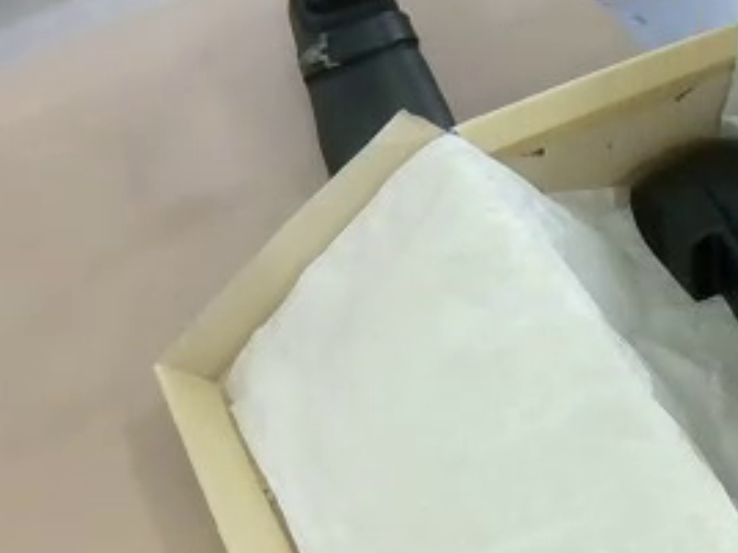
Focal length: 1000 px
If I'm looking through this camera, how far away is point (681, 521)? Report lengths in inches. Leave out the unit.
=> 14.0
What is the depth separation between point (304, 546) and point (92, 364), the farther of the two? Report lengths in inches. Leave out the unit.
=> 6.1
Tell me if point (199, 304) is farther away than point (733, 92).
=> yes
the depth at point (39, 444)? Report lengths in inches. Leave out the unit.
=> 25.4
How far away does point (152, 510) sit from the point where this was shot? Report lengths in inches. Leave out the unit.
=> 23.1
